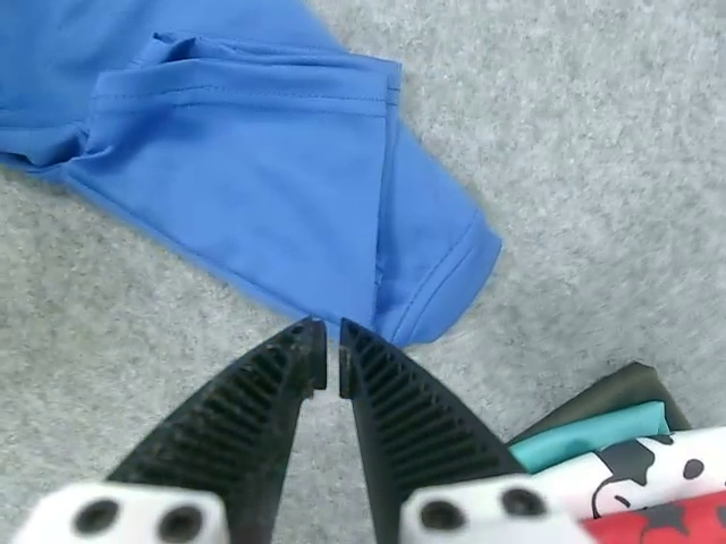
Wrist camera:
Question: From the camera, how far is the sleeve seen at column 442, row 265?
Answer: 22.4 centimeters

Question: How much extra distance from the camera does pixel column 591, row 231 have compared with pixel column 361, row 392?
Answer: 13.8 centimeters

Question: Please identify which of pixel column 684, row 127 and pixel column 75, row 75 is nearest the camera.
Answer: pixel column 75, row 75

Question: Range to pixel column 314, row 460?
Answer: 26.0 centimeters

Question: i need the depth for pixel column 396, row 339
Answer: 22.5 centimeters

